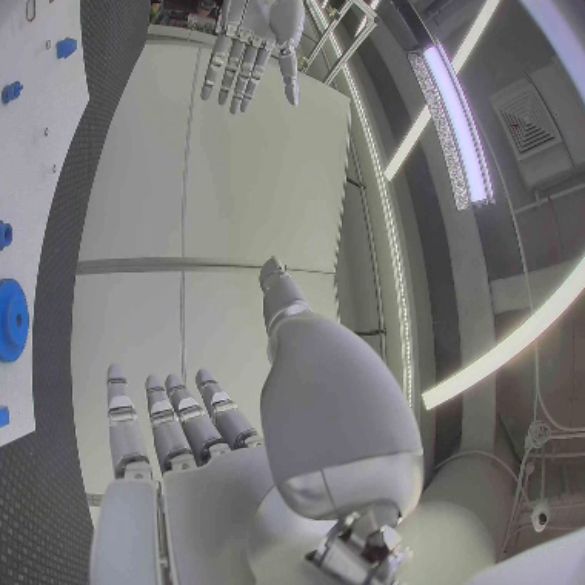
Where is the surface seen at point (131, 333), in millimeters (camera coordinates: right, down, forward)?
(-600, 109, 629)

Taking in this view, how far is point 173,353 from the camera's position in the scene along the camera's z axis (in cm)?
68.9

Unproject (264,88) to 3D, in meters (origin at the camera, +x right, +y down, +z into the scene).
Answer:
(-0.133, -0.921, 0.973)

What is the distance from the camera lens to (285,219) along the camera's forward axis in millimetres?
1022

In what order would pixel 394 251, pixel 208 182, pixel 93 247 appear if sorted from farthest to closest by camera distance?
pixel 394 251
pixel 208 182
pixel 93 247

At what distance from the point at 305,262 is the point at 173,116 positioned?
0.881 metres

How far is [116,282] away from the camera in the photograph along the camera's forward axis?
62.6 cm

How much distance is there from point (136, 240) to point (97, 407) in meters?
0.542

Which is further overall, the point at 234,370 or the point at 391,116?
the point at 391,116

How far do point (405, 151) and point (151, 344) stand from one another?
6.500ft

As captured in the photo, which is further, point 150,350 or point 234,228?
point 234,228

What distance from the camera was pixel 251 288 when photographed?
34.72 inches

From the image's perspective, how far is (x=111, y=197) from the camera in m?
0.638

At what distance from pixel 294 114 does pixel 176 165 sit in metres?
0.702

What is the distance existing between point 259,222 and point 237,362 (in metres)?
0.514

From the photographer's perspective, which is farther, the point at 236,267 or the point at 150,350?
the point at 236,267

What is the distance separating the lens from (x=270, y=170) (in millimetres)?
998

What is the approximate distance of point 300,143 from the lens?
3.598ft

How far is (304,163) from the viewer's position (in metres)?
1.103

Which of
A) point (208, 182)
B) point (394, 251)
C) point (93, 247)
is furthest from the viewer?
point (394, 251)

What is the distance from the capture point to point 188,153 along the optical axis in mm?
809

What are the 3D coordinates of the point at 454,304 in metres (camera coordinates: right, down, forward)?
(1.538, 0.043, 1.660)

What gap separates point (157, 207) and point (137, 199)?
9.5 cm
